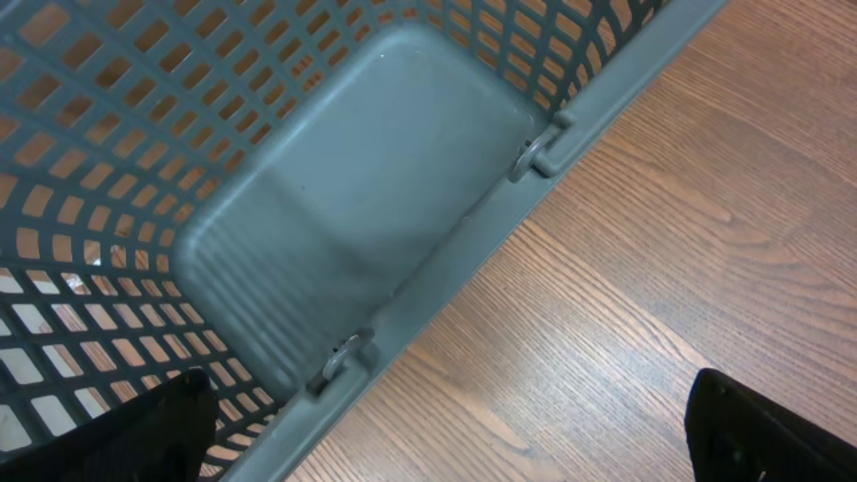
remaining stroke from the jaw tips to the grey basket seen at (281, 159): 370 millimeters
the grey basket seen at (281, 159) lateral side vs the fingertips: Left
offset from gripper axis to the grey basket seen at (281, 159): Left 155 millimeters; down 48 millimeters
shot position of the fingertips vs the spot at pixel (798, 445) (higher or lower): Higher
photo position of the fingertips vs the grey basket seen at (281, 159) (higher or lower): Lower
